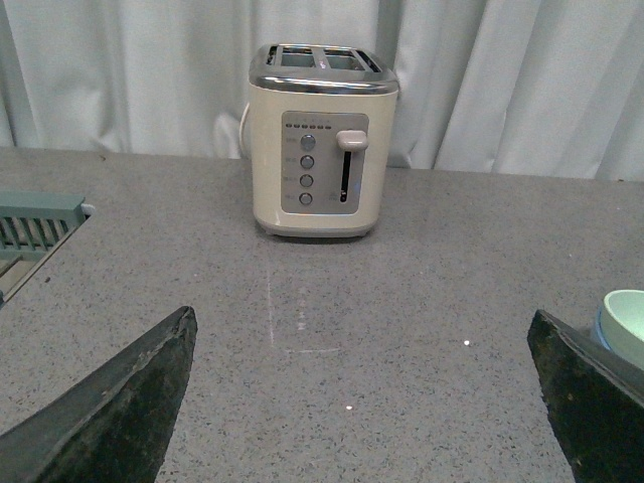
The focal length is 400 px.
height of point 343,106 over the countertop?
16.7 cm
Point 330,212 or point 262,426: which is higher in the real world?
point 330,212
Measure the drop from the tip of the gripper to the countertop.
19.3 cm
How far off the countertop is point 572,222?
0.0 cm
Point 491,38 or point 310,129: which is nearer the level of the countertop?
point 310,129
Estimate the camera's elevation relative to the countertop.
26.3 cm
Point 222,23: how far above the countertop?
21.1 cm
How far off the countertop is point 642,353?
6.8 cm
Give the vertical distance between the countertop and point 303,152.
12.0 cm
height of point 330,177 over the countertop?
9.4 cm
